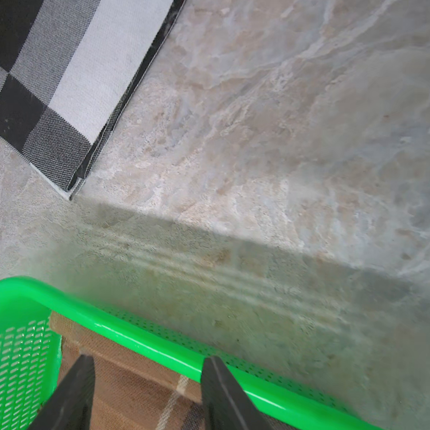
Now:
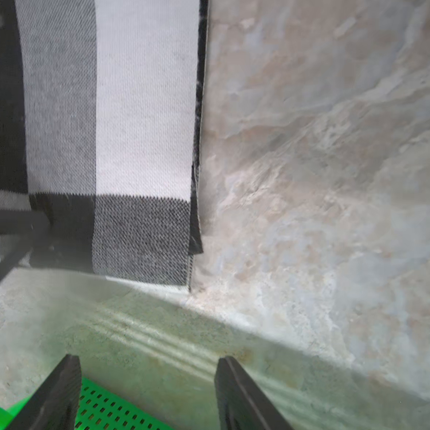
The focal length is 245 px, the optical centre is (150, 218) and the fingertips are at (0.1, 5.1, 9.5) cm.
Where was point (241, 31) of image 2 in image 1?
[220, 16]
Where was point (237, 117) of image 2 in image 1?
[218, 73]
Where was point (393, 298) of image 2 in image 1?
[327, 193]
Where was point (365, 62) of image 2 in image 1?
[301, 33]
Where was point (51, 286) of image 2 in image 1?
[65, 220]
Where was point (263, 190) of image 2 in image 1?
[236, 124]
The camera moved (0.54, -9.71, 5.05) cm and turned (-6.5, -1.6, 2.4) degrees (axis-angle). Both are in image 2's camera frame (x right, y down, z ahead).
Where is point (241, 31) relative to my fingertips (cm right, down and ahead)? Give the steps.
Match in image 1: (220, 16)
Lens distortion: small, but non-square pixels can throw off triangulation
Estimated depth ≈ 16.8 cm
Right of the camera ≈ 6.2 cm
Down from the camera ≈ -12.0 cm
Offset = (right, down, depth) - fingertips = (6.2, -12.0, 16.8) - (0.1, 5.1, 9.5) = (6.1, -17.1, 7.3) cm
Is that point where the fingertips would close? no
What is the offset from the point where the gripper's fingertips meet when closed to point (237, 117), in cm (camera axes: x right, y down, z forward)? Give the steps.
Match in image 1: (218, 73)
Lens distortion: small, but non-square pixels can throw off triangulation
Estimated depth ≈ 17.5 cm
Right of the camera ≈ 6.2 cm
Down from the camera ≈ -6.8 cm
Offset = (right, down, depth) - fingertips = (6.2, -6.8, 17.5) - (0.1, 5.1, 9.5) = (6.1, -11.9, 8.0) cm
Is that point where the fingertips would close? no
